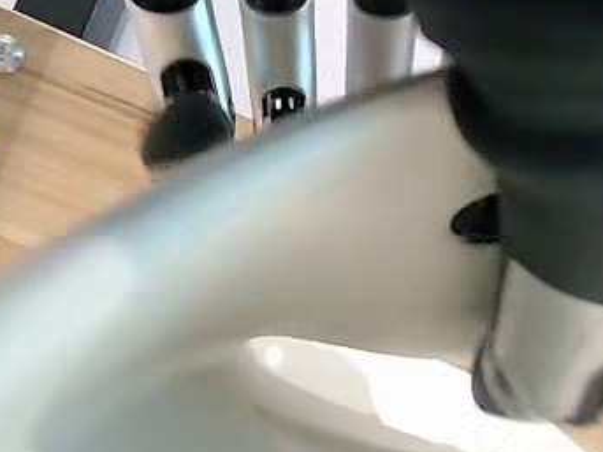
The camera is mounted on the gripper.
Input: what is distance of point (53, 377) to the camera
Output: 8 centimeters
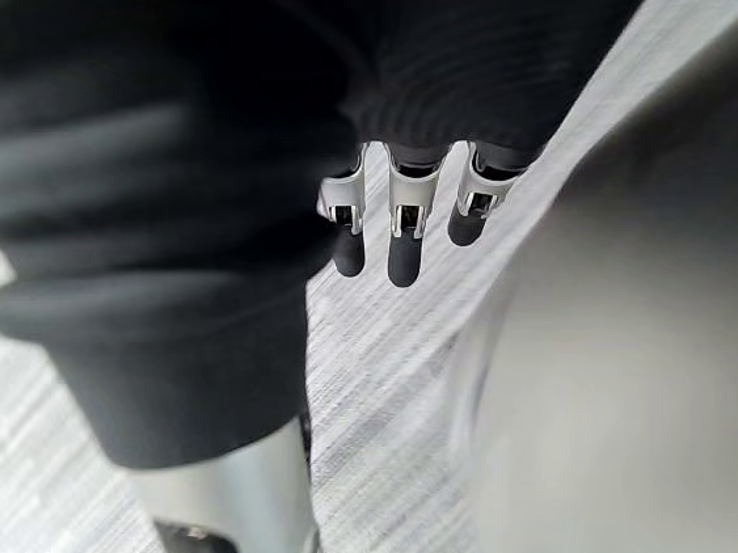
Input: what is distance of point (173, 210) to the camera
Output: 5 centimeters
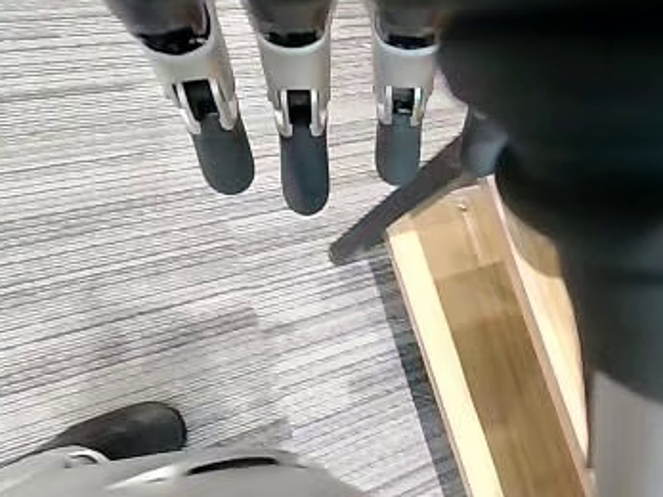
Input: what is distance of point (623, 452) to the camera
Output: 6 centimeters
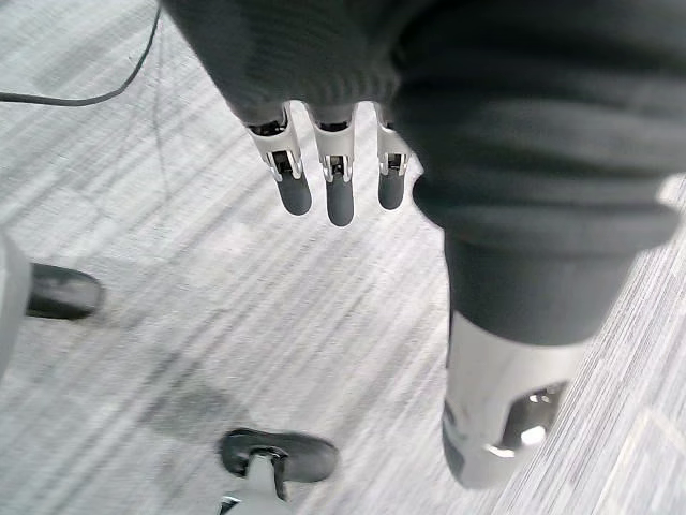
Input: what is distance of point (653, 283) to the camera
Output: 87 centimeters
